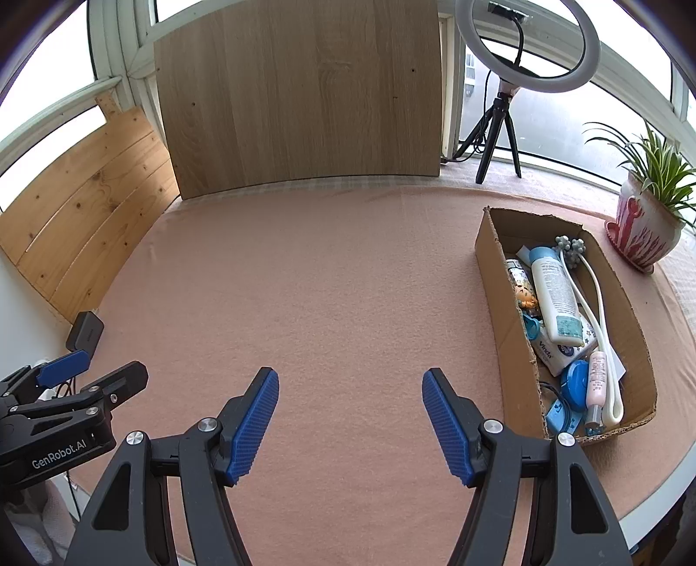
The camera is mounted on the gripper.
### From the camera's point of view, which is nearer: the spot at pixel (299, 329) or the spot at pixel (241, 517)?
The spot at pixel (241, 517).

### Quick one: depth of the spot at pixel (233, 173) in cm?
45.4 cm.

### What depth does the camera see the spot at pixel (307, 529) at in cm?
14.8 cm.

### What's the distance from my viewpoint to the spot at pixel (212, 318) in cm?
27.7 cm.

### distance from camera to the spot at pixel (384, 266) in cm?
30.5 cm.

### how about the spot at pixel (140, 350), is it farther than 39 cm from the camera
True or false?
False.

